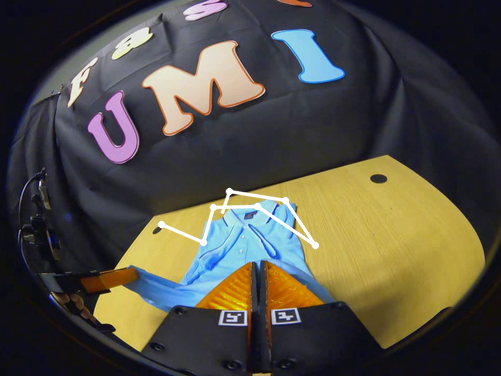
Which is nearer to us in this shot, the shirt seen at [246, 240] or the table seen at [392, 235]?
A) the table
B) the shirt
A

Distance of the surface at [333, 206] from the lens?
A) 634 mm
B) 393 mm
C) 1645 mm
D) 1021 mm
B

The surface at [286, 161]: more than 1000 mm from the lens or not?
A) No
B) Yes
A

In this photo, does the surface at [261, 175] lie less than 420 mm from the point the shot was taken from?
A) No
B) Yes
A

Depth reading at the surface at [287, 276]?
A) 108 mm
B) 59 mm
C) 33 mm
A

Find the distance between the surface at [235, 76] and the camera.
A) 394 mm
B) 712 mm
A

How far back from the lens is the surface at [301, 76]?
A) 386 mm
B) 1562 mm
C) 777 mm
A

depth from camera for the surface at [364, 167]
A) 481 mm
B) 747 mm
A

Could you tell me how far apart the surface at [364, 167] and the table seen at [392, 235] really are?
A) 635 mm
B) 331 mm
B

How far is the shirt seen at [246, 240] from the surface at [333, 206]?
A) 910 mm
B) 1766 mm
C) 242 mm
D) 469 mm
C

